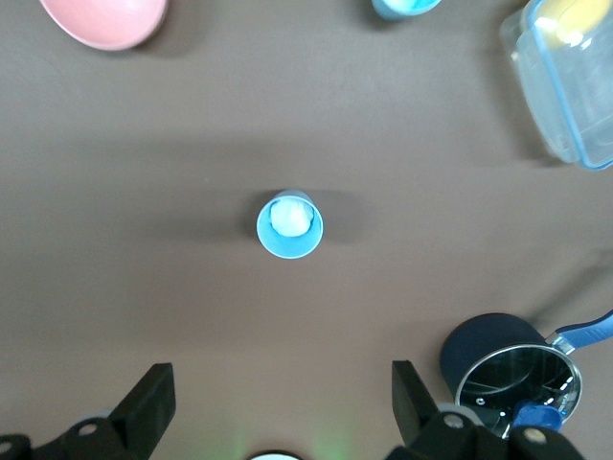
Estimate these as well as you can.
- How long would a straight line from the pale-inside cup at (291,224) to point (100,245) be?
- Close to 0.273 m.
- Is point (374,350) more distant from the camera than 0.4 m?
- Yes.
- From the camera's point of view, is the pale-inside cup at (291,224) more than 0.3 m away?
- Yes.
- Say whether point (322,37) is located less than 0.8 m from the camera that shot this.
- Yes.
- I want to know how far point (242,156) is from point (254,389).
- That's roughly 0.375 m.
- Which one is more distant from the lens: point (254,389) or point (100,245)?
- That would be point (254,389).
- Please tell me the depth of point (242,156) as seen from the camera.
- Estimated at 0.478 m.
- Are the camera and point (493,412) separated by more than 0.4 m?
- Yes.
